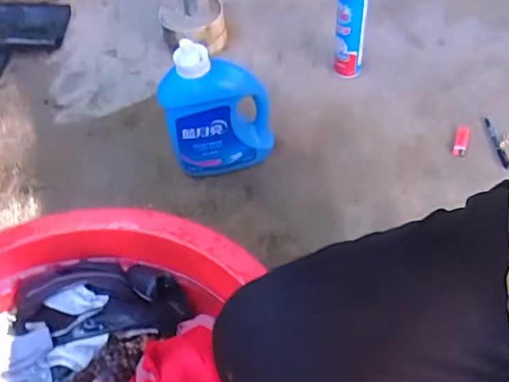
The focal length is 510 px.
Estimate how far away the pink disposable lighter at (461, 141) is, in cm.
109.9
